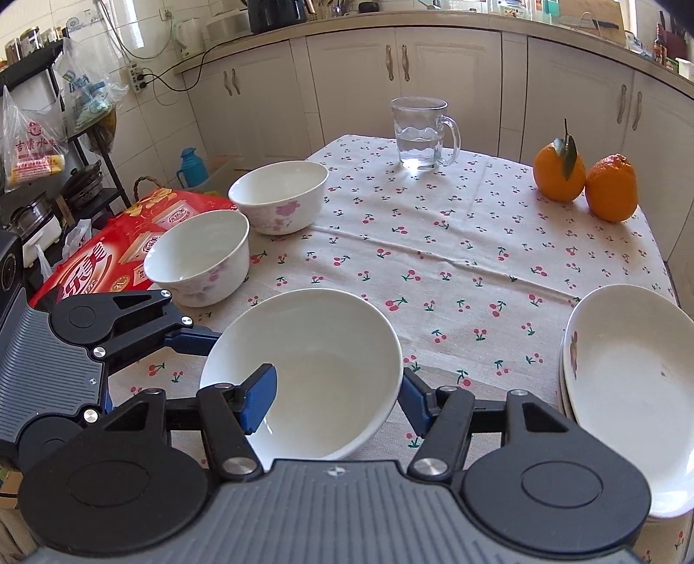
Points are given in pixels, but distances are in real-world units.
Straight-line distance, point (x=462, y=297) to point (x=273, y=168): 26.7 centimetres.
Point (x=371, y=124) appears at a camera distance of 116.6 centimetres.
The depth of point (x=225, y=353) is 16.1 centimetres.
